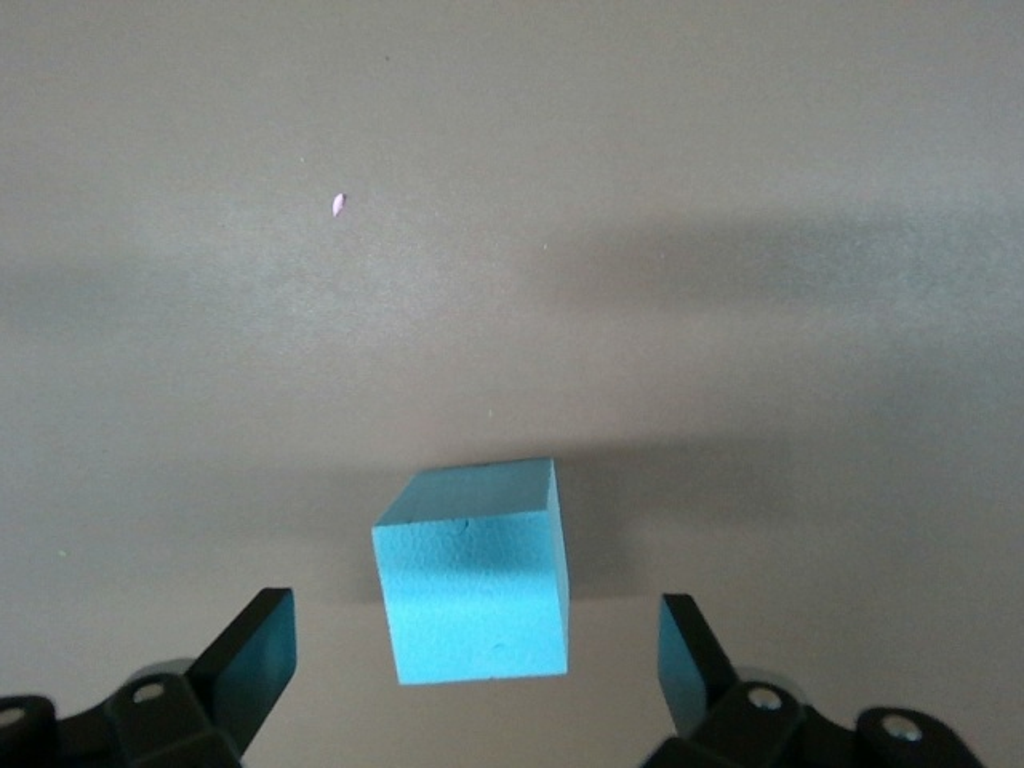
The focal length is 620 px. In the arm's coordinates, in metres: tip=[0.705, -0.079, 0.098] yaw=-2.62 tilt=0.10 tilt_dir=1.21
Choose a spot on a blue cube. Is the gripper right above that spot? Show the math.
Blue cube: at (476, 572)
Going straight down, the gripper lands at: (495, 559)
Gap right in the picture ≈ -0.007 m
Gap up in the picture ≈ -0.004 m
Picture right, in the arm's axes = (cos(yaw), sin(yaw)) = (cos(-2.62), sin(-2.62)) = (-0.867, -0.498)
Picture up, in the arm's axes = (-sin(yaw), cos(yaw)) = (0.498, -0.867)
Move = gap right × picture right + gap up × picture up = -0.007 × (-0.867, -0.498) + (-0.004) × (0.498, -0.867) = (0.004, 0.007) m
New position = tip + move = (0.705, -0.079) + (0.004, 0.007) = (0.709, -0.072) m
Length of the move = √(0.004² + 0.007²) = 0.008 m
Lined up (within 0.02 m)? 0.008 < 0.02, so yes
